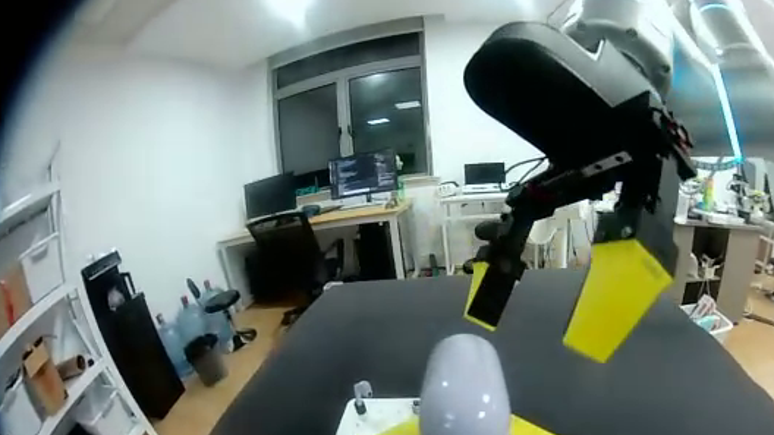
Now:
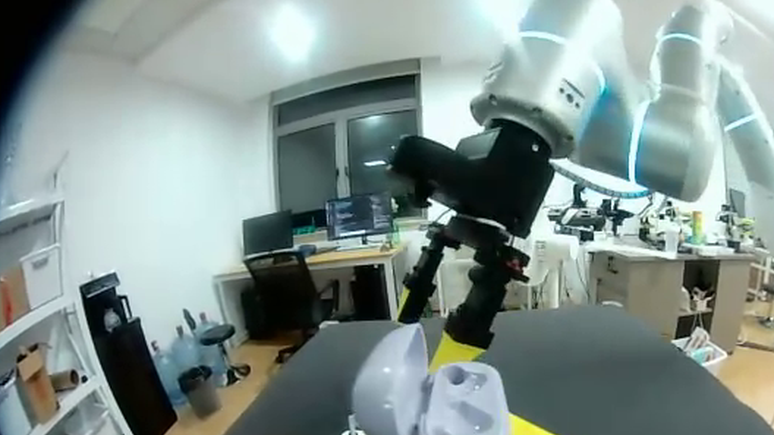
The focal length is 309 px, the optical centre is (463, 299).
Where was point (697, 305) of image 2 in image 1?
[705, 272]
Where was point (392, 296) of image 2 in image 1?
[397, 253]
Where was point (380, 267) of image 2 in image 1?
[385, 224]
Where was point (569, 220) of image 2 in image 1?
hidden
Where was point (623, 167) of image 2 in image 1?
moved
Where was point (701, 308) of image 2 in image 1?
[709, 275]
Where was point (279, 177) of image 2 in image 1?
[280, 140]
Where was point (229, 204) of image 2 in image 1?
[229, 169]
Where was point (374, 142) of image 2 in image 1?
[377, 100]
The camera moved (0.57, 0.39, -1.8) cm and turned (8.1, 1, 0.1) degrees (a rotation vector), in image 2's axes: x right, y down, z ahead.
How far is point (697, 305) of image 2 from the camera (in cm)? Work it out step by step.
Match in image 1: (705, 272)
Lens distortion: too large to triangulate
Depth ≈ 142.7 cm
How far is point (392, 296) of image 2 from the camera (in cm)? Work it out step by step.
Match in image 1: (397, 253)
Lens distortion: small
With the camera's turn undone = (397, 253) rotated by (-8.1, -1, -0.1) degrees = (392, 297)
Shift in y = 297 - 296 = 1 px, too small to triangulate
Depth ≈ 210.4 cm
